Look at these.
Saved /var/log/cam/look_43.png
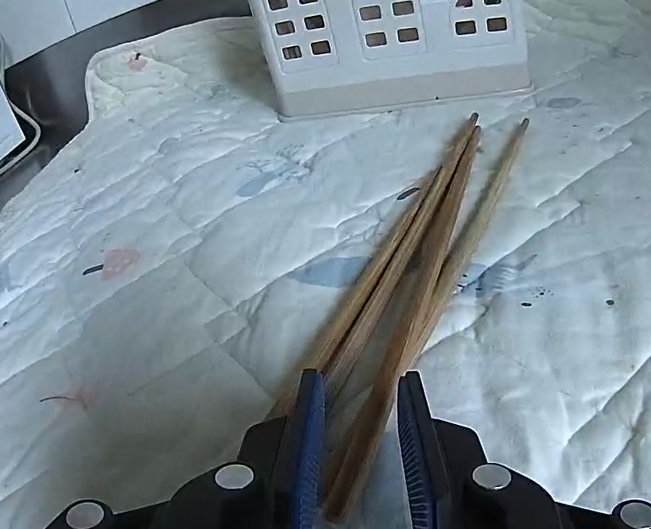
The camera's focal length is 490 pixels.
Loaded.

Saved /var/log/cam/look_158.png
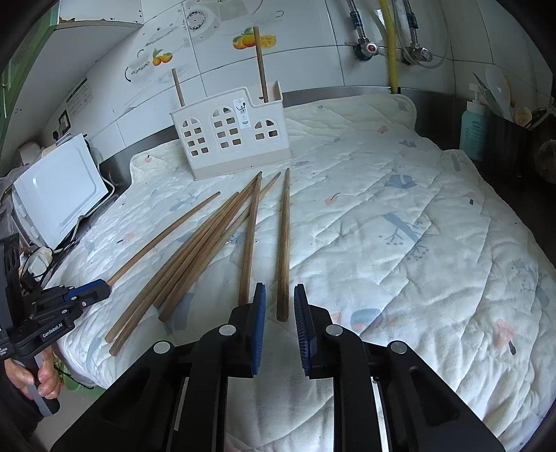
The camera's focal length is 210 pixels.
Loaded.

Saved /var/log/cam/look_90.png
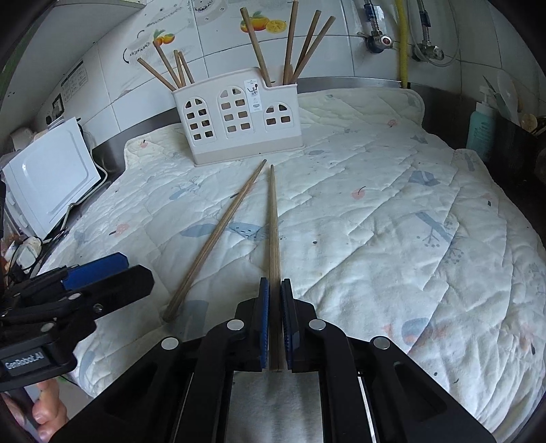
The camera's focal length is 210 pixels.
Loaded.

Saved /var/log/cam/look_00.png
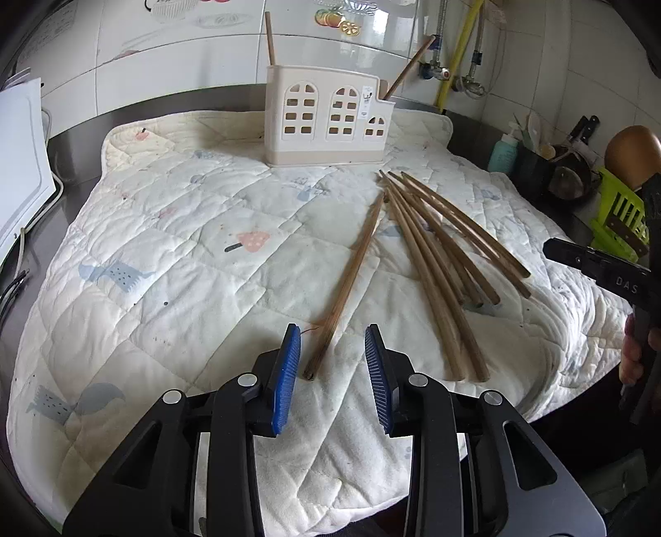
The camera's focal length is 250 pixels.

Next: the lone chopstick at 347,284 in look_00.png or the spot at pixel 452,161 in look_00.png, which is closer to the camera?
the lone chopstick at 347,284 in look_00.png
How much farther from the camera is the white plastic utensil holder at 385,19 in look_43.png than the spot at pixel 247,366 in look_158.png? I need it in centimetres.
23.2 centimetres
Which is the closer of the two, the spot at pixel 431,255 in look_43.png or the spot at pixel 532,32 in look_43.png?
the spot at pixel 431,255 in look_43.png
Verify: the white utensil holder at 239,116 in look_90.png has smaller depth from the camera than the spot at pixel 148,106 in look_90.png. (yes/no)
yes
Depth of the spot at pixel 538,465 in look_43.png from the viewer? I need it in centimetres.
around 12.1 centimetres
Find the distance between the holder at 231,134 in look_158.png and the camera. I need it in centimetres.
around 32.1 centimetres
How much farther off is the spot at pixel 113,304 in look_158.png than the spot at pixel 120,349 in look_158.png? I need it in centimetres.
around 4.4 centimetres
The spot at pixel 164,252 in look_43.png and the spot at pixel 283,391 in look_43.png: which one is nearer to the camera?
the spot at pixel 283,391 in look_43.png
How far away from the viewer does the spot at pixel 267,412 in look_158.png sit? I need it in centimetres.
around 8.7 centimetres
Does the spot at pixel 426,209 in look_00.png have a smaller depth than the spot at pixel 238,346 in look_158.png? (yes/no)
no
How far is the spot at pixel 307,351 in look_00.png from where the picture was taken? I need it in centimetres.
around 13.4 centimetres
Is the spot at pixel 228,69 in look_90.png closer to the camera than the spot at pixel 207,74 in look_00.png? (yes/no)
no
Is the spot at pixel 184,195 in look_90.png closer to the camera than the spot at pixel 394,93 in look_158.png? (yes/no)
yes
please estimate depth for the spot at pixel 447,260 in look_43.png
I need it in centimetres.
around 19.8 centimetres
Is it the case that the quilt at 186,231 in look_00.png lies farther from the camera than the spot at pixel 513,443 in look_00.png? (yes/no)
yes
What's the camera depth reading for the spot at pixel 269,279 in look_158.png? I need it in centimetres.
around 16.4 centimetres
